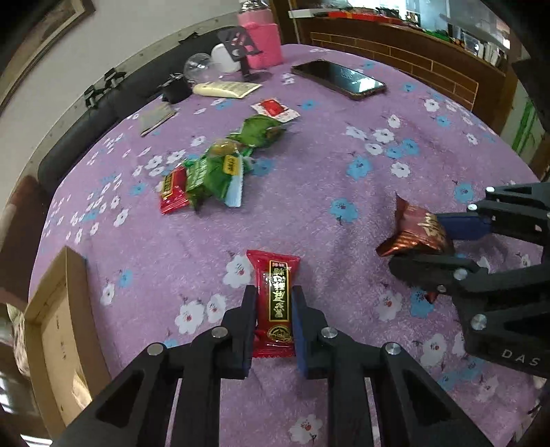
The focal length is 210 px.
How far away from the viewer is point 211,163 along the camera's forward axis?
0.157 meters

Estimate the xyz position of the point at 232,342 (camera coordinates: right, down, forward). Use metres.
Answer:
(-0.015, 0.042, 0.075)

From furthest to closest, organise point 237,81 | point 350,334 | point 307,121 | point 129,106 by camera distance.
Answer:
1. point 129,106
2. point 237,81
3. point 307,121
4. point 350,334

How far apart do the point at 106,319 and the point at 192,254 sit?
0.118m

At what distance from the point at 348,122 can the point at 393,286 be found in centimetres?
17.6

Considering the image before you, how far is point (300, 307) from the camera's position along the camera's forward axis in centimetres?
9.9

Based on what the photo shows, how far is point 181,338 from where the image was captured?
128mm

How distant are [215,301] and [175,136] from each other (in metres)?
0.253

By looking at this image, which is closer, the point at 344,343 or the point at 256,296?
the point at 344,343

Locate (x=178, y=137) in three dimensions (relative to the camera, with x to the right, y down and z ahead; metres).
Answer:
(-0.135, -0.143, 0.259)

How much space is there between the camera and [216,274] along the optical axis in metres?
0.146

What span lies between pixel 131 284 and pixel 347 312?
0.582 ft

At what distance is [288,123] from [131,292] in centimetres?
23.8

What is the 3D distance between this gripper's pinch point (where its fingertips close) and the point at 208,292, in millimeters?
46

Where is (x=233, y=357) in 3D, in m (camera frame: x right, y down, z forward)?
(-0.014, 0.045, 0.069)

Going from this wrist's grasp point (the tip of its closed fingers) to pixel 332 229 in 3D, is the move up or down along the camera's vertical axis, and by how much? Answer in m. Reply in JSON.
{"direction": "up", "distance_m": 0.040}

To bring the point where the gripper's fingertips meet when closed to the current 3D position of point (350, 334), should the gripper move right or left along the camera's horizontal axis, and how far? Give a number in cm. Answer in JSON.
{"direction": "right", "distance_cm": 4.6}

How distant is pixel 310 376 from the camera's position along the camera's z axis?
6.7 cm

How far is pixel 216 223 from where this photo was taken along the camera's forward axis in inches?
6.62

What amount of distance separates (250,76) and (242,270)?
38.7 cm

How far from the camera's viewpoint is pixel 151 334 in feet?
0.435

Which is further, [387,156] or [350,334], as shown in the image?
[387,156]

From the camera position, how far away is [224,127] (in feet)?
0.790

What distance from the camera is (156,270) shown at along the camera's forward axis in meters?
0.159

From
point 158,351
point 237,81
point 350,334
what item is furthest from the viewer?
point 237,81

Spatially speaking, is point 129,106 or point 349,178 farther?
point 129,106

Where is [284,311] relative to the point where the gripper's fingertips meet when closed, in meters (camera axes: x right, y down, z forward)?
(0.007, 0.006, -0.020)
